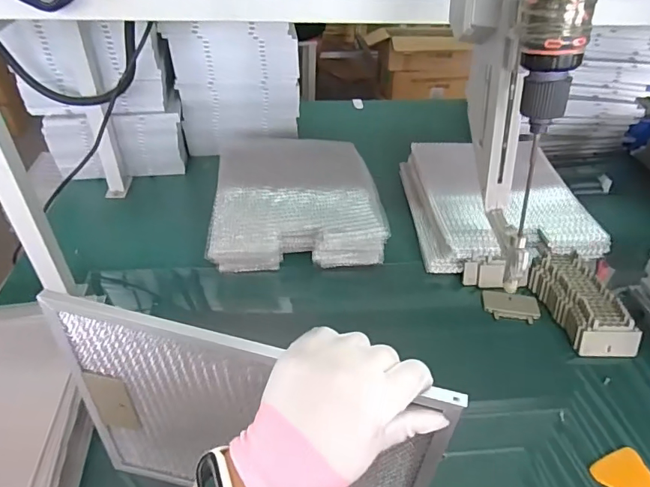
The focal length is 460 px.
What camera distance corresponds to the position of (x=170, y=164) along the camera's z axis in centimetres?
97.1

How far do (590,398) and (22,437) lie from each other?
0.915 metres

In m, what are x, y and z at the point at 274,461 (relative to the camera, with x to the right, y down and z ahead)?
(-0.031, 0.134, 0.281)

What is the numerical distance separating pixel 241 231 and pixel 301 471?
503 mm

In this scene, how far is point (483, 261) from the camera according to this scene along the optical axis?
0.772 metres

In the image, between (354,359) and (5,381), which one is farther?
(5,381)

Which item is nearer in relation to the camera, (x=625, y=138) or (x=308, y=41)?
(x=625, y=138)

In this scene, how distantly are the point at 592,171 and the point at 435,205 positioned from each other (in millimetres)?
602

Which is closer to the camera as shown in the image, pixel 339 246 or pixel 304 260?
pixel 339 246

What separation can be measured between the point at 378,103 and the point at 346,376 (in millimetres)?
1122

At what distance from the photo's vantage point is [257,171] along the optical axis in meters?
0.860

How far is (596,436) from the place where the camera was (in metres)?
0.808

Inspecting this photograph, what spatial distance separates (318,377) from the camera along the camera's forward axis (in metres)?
0.292

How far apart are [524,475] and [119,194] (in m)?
1.054

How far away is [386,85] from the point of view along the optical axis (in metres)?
2.607

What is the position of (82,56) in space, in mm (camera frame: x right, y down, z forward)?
(-410, -316, 779)

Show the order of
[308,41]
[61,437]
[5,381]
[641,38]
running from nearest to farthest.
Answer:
1. [61,437]
2. [5,381]
3. [641,38]
4. [308,41]

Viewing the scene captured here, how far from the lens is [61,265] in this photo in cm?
65.4

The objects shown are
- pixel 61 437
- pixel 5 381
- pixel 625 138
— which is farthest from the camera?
pixel 625 138

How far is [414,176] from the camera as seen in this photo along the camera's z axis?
3.213 ft

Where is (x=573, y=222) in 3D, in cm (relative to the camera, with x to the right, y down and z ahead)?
(43.3, -3.6, 80.9)

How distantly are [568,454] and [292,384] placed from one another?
0.810 m

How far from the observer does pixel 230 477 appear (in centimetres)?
28.6
